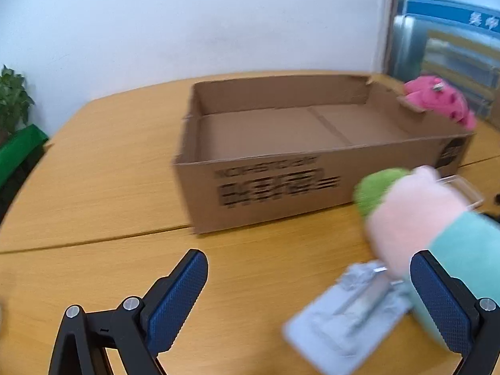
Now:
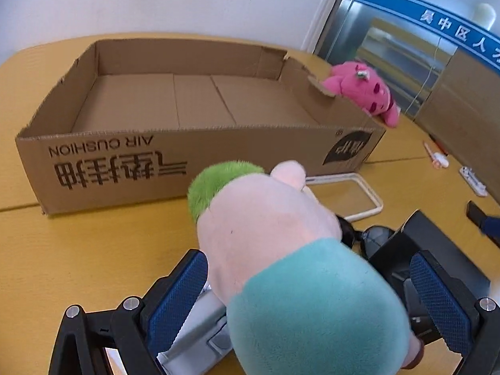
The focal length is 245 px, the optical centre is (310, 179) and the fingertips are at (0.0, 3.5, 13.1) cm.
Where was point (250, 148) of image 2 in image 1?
[378, 163]
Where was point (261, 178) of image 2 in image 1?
[415, 177]
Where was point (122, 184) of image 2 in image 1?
[283, 200]
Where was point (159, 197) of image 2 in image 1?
[311, 209]
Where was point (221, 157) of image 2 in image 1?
[362, 171]
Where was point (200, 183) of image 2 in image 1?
[367, 187]
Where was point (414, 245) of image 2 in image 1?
out of view
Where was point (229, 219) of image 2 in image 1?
[405, 207]
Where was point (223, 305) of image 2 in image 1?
[390, 282]
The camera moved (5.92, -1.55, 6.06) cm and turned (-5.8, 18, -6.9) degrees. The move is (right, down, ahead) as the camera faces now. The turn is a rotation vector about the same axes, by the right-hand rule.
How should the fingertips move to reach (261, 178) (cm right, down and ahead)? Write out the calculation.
Match in image 1: (415, 177)
Lens distortion: too large to triangulate
Depth by eye ≈ 14.8 cm
Right of the camera = (x − centre x) × depth ÷ focal length = (261 − 310) × 14.8 ÷ 245 = -3.0 cm
Down from the camera = (y − centre y) × depth ÷ focal length = (178 − 179) × 14.8 ÷ 245 = -0.1 cm
Offset = (right, down, depth) − fingertips = (-3.0, -0.1, 14.8) − (0.0, 3.5, 13.1) = (-3.0, -3.6, 1.7) cm
Between the fingers? no
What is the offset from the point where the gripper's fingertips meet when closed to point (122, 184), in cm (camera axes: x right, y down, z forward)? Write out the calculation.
Match in image 1: (283, 200)
Lens distortion: too large to triangulate
Depth by eye ≈ 16.6 cm
Right of the camera ≈ -16.2 cm
Down from the camera ≈ 0.5 cm
Offset = (right, down, depth) − fingertips = (-16.2, 0.5, 16.6) − (0.0, 3.5, 13.1) = (-16.2, -3.0, 3.5) cm
Between the fingers? no
